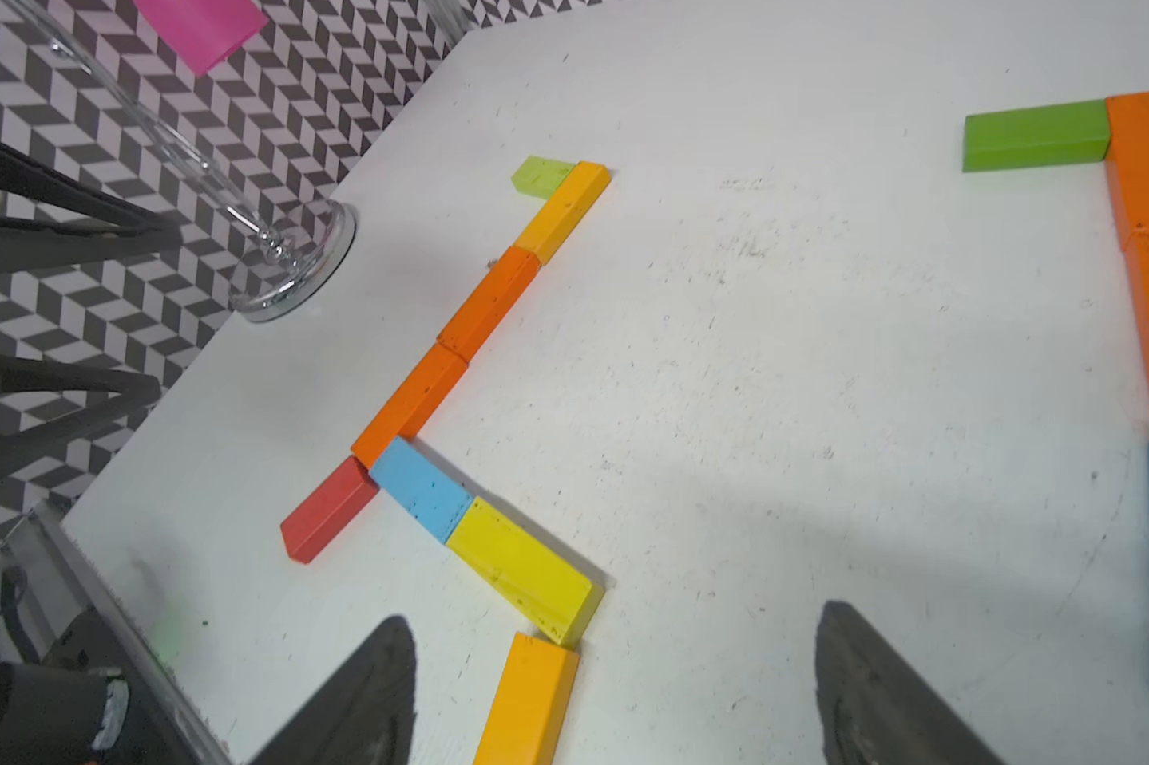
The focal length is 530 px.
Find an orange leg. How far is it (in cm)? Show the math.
Pixel: (524, 714)
Endpoints: (490, 712), (559, 734)
Size in the image = √((559 − 490)² + (734 − 712)²) = 72 px
Real size ≈ 3.0 cm
Distance from the camera = focal length × real size / size in the image = 530 × 3.0 / 72 = 22.1 cm
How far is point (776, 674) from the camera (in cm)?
20.4
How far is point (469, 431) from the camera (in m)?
0.33
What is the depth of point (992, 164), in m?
0.29
